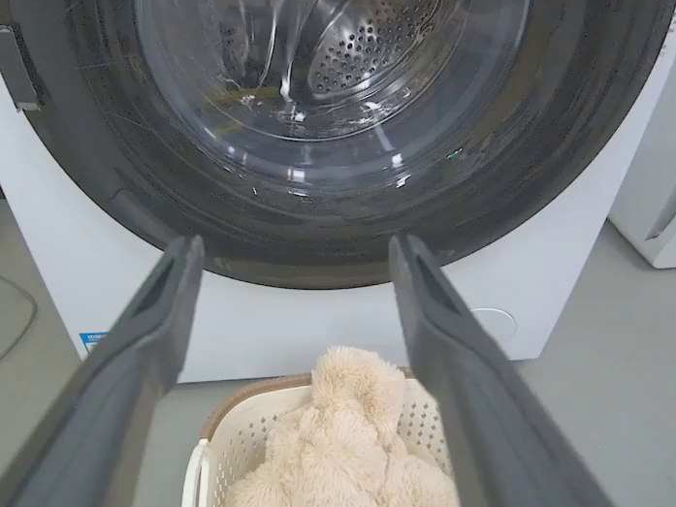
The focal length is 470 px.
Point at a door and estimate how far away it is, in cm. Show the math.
Pixel: (79, 126)
Opposite edges: (34, 87), (641, 87)
Span in pixels = 641 - 34 = 607 px
Real span ≈ 46.2 cm
Distance = focal length × real span / span in pixels = 470 × 46.2 / 607 = 35.8 cm
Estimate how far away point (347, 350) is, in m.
0.464
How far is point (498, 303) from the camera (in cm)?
56.8
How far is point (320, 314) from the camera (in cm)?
56.0
